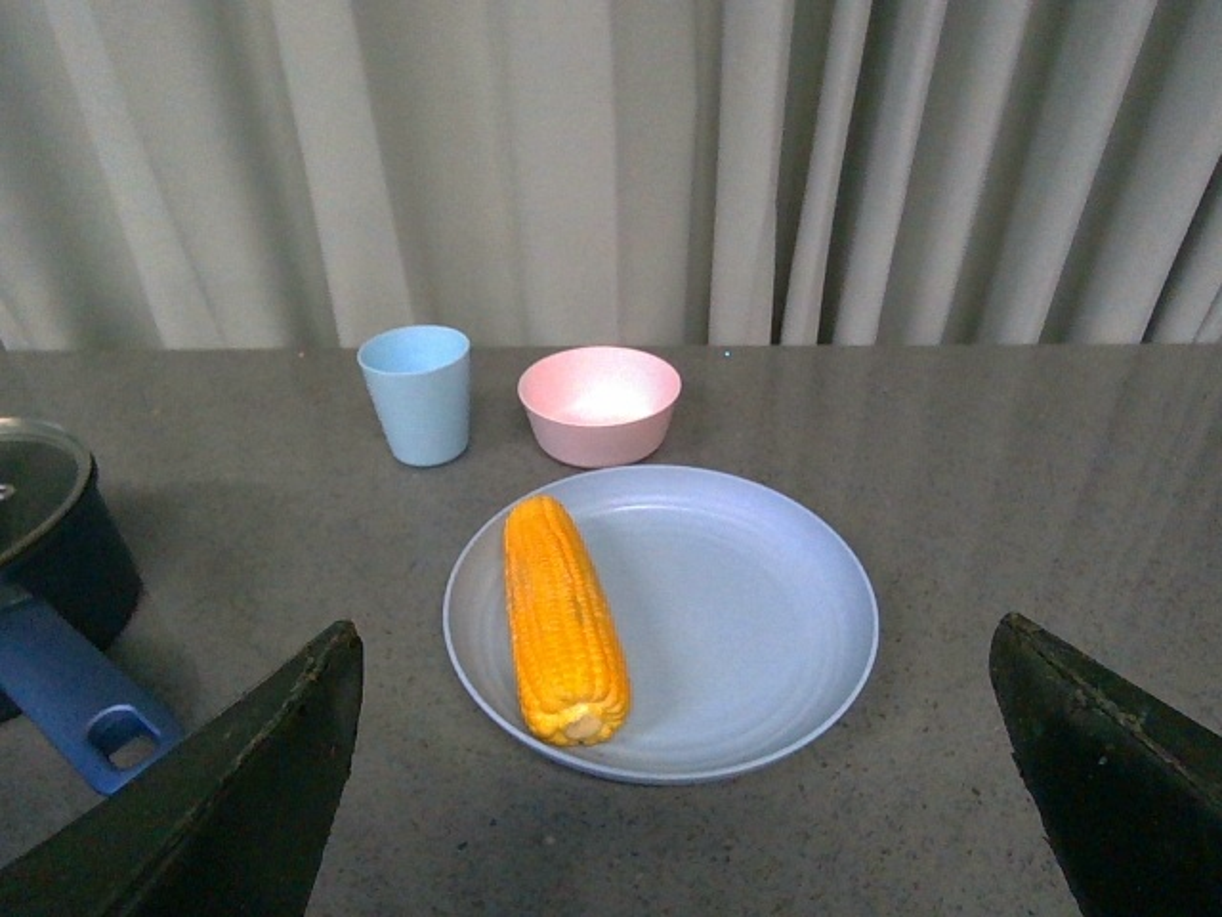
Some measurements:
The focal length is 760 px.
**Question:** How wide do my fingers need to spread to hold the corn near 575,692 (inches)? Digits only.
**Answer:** 1.9

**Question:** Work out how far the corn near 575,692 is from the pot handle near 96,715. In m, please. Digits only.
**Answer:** 0.177

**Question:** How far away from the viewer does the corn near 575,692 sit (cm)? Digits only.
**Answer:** 32.9

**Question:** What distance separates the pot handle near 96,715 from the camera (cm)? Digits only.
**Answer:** 26.0

